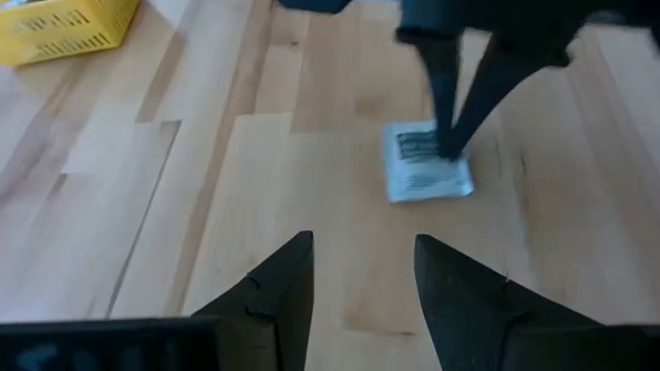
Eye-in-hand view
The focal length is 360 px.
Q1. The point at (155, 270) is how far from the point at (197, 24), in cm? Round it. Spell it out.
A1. twenty-four centimetres

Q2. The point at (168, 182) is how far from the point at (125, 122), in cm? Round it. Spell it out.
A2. eight centimetres

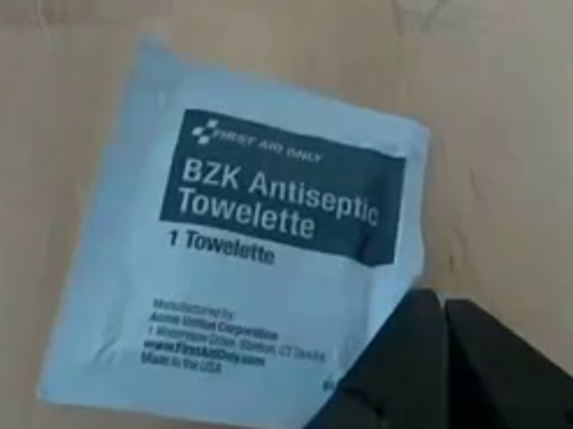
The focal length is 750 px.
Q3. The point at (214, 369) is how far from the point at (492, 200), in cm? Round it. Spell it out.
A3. six centimetres

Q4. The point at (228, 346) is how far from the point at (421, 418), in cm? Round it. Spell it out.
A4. four centimetres

